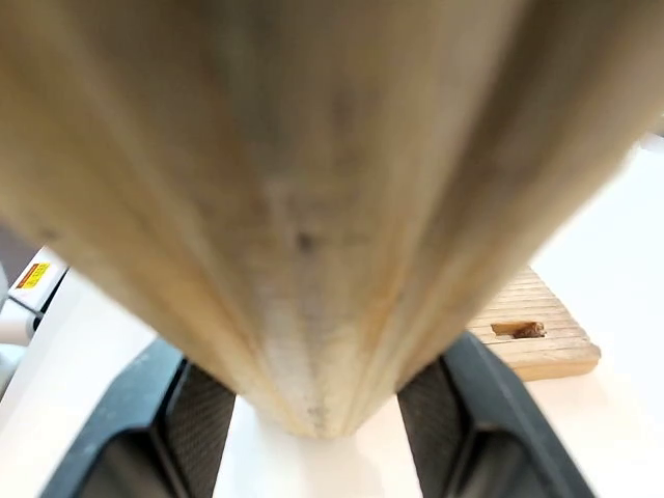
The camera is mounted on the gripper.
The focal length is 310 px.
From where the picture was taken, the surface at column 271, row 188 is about 43 mm away.
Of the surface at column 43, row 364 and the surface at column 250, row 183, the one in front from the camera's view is the surface at column 250, row 183.
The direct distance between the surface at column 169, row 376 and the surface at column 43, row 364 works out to 226 mm.
